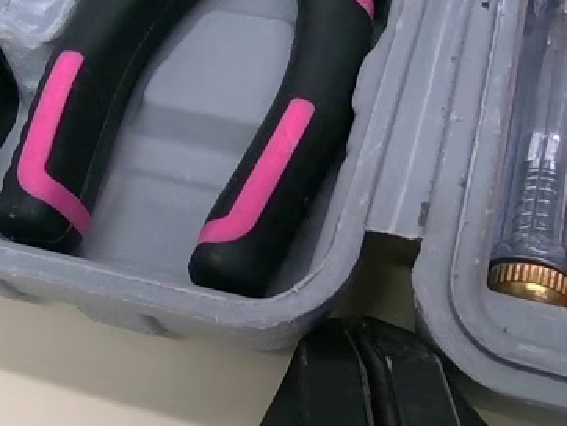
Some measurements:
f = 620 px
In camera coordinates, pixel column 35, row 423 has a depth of 9.6 centimetres.
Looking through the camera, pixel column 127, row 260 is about 10.4 centimetres away.
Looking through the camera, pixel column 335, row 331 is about 8.8 centimetres away.
